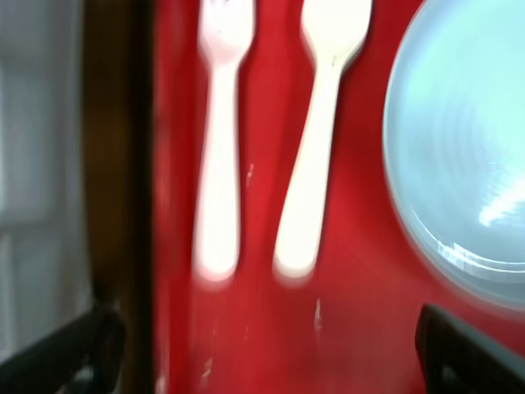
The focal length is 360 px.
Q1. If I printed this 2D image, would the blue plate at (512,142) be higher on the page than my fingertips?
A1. yes

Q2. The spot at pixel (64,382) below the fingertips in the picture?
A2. yes

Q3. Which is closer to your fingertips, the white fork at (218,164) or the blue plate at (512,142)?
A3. white fork

